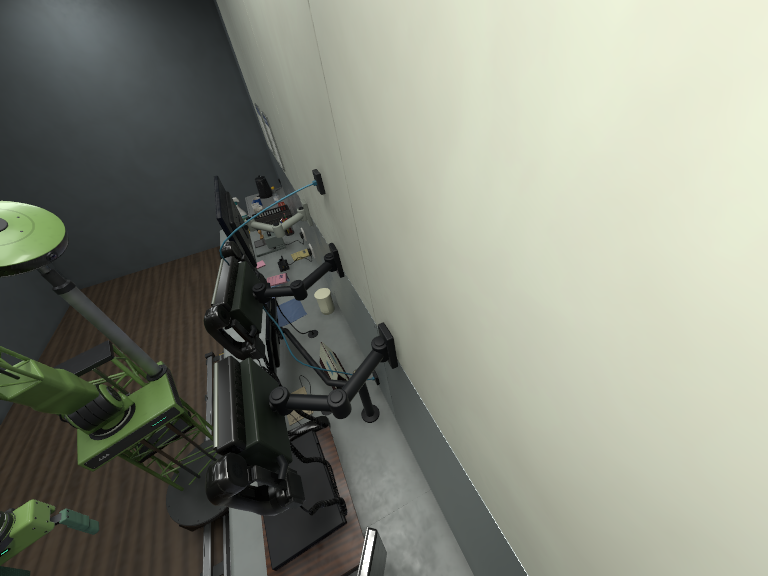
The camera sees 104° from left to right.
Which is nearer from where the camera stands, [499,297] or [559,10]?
[559,10]

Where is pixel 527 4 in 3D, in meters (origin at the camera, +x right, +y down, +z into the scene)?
(0.071, -0.139, 0.148)

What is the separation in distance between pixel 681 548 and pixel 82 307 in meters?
1.605

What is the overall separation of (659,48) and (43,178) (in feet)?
17.347

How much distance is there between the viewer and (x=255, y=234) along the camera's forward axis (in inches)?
105.59

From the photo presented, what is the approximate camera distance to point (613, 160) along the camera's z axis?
137 mm

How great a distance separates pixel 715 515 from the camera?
154 mm

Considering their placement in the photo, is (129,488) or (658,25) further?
(129,488)

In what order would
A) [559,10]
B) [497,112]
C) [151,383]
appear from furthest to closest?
[151,383], [497,112], [559,10]

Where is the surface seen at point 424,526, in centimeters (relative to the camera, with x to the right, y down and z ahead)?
(13.2, 78.0, 98.2)

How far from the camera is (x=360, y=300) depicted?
38.20 inches

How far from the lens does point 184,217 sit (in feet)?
13.814

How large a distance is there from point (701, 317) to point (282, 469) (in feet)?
2.147

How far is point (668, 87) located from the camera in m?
0.111

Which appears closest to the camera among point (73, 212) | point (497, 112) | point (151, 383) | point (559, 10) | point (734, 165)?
point (734, 165)

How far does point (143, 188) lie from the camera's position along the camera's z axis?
12.588ft

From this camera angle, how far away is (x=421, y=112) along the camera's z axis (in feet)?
0.872

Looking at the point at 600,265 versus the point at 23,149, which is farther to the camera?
the point at 23,149

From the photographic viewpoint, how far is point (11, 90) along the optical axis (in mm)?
2968

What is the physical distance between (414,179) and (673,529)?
331 mm

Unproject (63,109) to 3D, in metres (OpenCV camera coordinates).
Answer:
(-3.393, -1.889, 3.179)

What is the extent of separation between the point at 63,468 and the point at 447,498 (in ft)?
10.114

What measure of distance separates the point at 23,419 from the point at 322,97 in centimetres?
403.2
